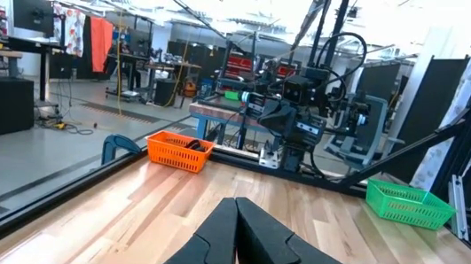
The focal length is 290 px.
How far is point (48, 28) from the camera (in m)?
3.724
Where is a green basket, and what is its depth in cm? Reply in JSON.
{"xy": [407, 205], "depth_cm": 60.8}
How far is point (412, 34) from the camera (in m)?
4.048
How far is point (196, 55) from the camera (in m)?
5.134
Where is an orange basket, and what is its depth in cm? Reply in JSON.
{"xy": [168, 153], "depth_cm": 67.3}
